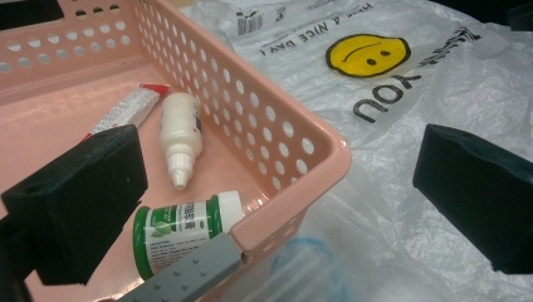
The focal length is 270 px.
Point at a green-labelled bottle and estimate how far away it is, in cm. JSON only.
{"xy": [179, 229], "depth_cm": 13.6}
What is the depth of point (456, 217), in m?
0.073
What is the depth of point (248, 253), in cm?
8.8
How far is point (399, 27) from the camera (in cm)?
39.0
